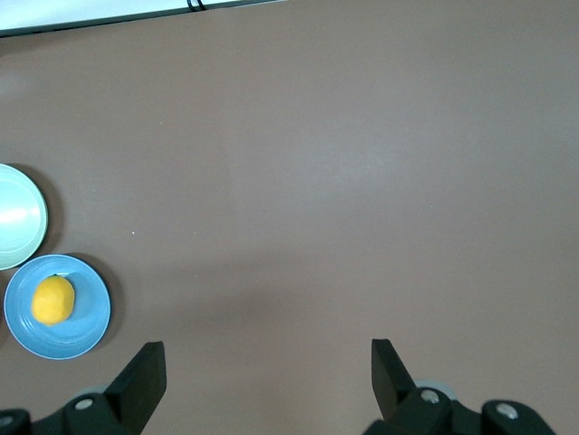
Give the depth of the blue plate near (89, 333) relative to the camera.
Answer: 66.5 cm
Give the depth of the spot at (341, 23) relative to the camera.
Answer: 62.6 cm
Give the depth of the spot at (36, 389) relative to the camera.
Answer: 68.6 cm
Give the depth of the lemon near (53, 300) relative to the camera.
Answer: 60.8 cm
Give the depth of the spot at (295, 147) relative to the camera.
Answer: 64.2 cm
